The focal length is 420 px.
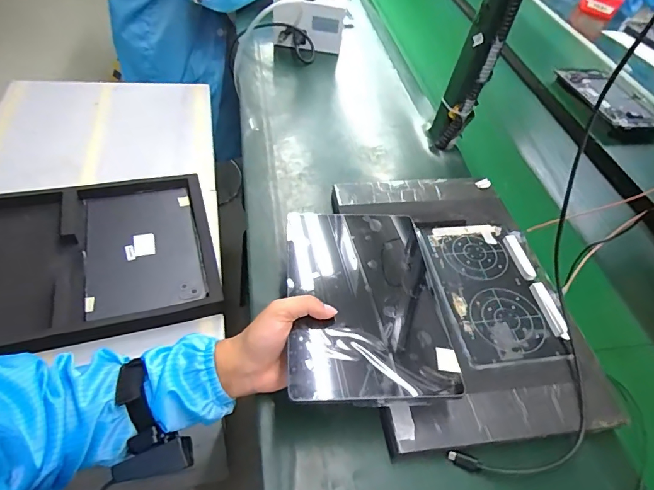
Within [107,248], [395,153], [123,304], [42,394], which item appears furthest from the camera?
[395,153]

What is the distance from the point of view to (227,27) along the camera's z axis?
3.817ft

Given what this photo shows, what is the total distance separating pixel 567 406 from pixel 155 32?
1201 millimetres

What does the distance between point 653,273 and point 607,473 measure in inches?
18.50

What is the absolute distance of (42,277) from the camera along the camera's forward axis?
2.064 ft

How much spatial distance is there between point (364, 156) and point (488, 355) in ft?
1.301

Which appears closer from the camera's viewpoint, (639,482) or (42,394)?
(42,394)

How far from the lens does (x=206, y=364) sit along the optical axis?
417 mm

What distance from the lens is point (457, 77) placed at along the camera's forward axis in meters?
0.691

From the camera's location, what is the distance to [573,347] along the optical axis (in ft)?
1.604

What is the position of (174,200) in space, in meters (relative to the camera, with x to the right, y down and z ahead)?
(-0.273, -0.079, 0.751)

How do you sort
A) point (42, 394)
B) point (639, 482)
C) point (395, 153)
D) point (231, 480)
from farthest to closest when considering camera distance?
point (231, 480) → point (395, 153) → point (639, 482) → point (42, 394)

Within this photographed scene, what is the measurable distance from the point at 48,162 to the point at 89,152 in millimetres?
82

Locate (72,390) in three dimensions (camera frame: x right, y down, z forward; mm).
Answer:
(-241, 138, 398)

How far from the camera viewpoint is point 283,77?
887 millimetres

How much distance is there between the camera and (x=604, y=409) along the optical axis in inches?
17.66

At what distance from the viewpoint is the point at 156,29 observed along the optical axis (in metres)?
1.094

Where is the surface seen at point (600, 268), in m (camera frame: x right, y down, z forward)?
(0.506, 0.044, 0.779)

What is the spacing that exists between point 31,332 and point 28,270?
0.140 metres

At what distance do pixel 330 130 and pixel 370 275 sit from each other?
37.0 centimetres

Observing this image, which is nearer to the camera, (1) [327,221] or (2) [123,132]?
(1) [327,221]

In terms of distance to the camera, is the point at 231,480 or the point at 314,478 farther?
the point at 231,480

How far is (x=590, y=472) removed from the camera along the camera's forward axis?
43.0 cm
